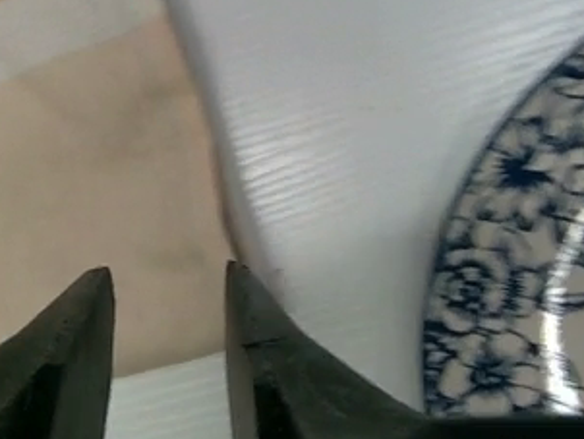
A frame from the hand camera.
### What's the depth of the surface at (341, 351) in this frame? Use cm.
around 25.0 cm

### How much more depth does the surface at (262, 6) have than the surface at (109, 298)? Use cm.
around 10.8 cm

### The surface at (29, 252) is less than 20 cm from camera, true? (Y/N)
N

